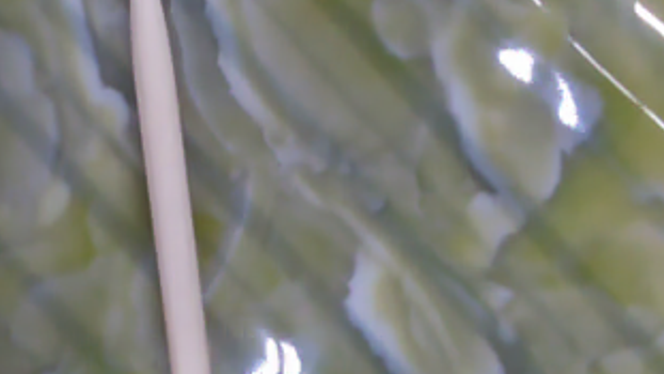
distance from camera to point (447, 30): 38.0 centimeters
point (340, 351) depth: 38.3 centimeters
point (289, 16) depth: 36.9 centimeters
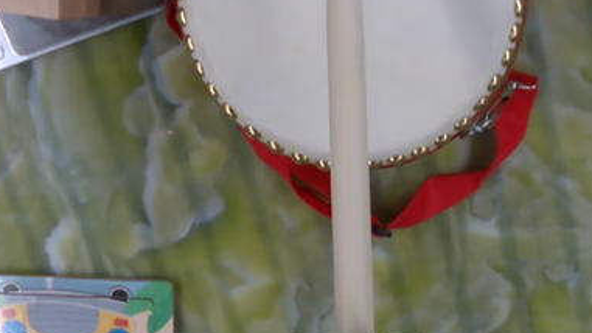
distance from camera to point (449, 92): 33.5 centimeters
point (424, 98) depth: 33.7 centimeters
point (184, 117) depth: 47.1 centimeters
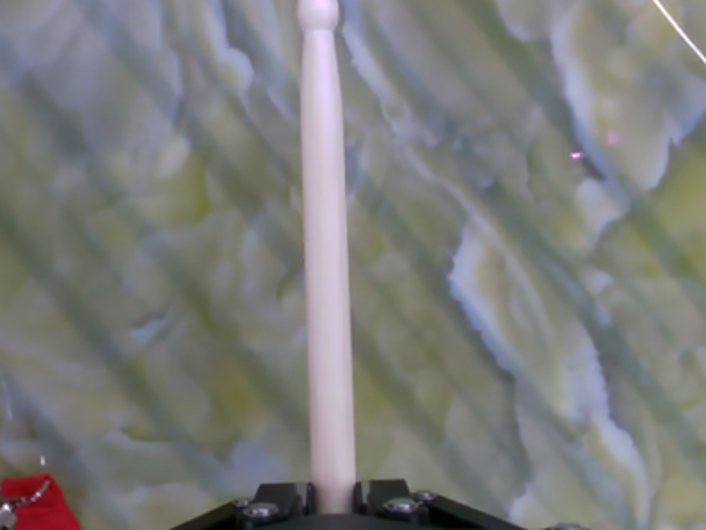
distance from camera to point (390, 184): 32.4 centimeters
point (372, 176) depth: 32.4 centimeters
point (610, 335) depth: 32.6 centimeters
